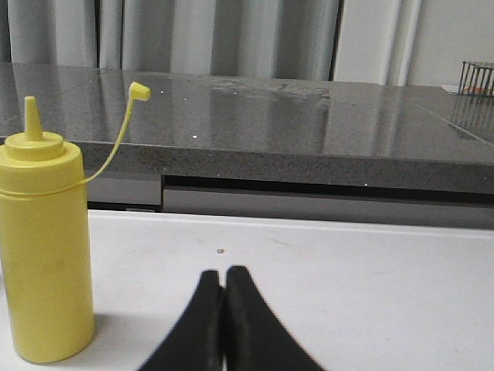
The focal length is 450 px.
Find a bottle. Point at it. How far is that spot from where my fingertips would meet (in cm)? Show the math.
Where the fingertips would meet: pixel (233, 303), depth ~ 11.7 cm
Bottle: pixel (36, 172), depth ~ 29.4 cm
Forward = object depth - fingertip depth = 29.4 - 11.7 = 17.7 cm
Right of the fingertips ~ -12.3 cm
Down from the fingertips ~ -3.7 cm
Distance = sqrt(forward**2 + right**2 + down**2) = sqrt(17.7**2 + (-12.3)**2 + (-3.7)**2) = 21.9 cm
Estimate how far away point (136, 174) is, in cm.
59.2
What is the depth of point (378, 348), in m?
0.383
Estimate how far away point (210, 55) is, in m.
1.120
